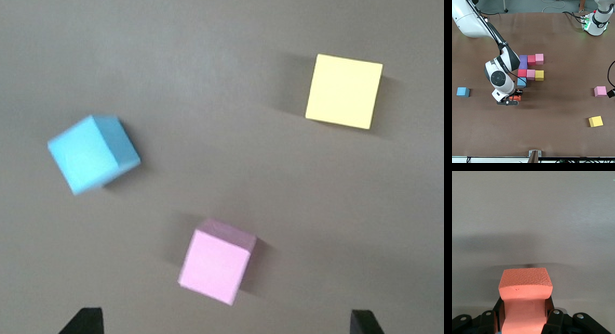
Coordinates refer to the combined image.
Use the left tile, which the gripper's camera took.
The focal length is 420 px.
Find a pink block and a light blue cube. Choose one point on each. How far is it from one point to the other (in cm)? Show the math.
Pink block: pixel (215, 259), depth ~ 43.3 cm
Light blue cube: pixel (95, 152), depth ~ 43.4 cm
Offset in the image plane ~ 16.7 cm
Depth offset = 43.4 - 43.3 = 0.1 cm
Total distance = sqrt(offset in the image plane**2 + depth offset**2) = sqrt(16.7**2 + 0.1**2) = 16.7 cm
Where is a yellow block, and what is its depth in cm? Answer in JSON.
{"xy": [344, 90], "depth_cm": 39.1}
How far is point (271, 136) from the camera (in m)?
0.469
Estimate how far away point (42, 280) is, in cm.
53.1
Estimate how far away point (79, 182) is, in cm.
44.1
